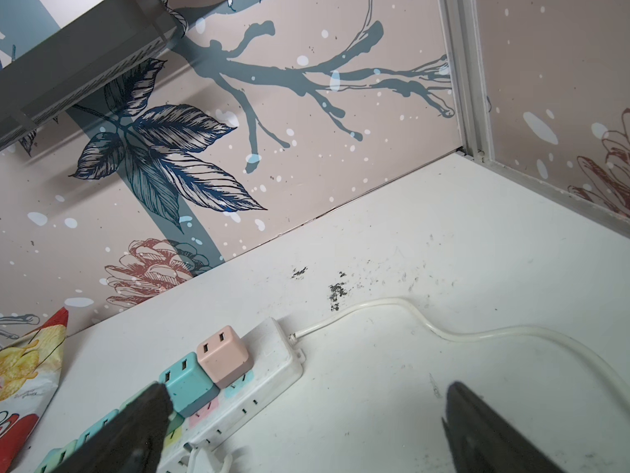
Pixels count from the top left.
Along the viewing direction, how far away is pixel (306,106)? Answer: Approx. 0.516 m.
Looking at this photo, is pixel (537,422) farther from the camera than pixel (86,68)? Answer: No.
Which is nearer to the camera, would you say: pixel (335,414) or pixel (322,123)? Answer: Pixel (335,414).
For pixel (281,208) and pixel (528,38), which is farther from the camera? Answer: Pixel (281,208).
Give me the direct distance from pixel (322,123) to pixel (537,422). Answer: Approx. 0.485 m.
